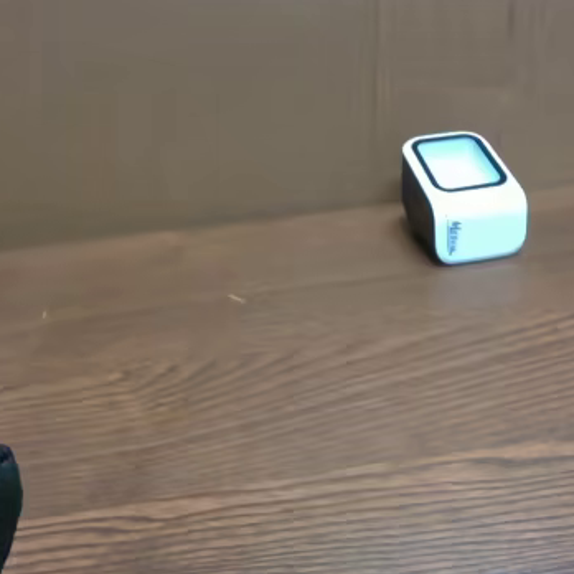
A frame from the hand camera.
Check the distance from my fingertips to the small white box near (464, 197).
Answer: approx 16.9 inches
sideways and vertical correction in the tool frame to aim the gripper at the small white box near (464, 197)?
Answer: 5.9 inches right, then 2.6 inches down
